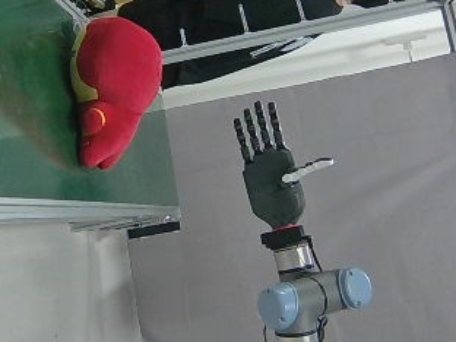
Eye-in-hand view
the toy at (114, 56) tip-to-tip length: 19 centimetres
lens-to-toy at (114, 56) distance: 84 centimetres
